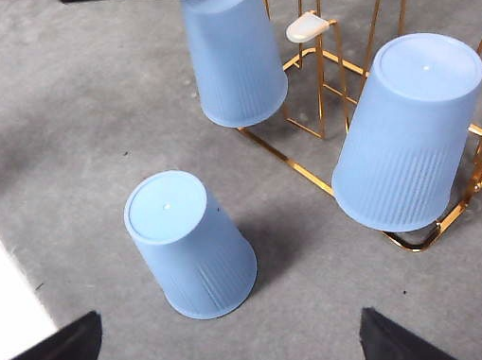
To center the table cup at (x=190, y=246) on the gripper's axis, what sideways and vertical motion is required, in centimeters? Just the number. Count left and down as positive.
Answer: 2.5, 3.7
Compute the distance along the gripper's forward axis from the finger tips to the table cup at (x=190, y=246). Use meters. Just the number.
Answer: 0.135
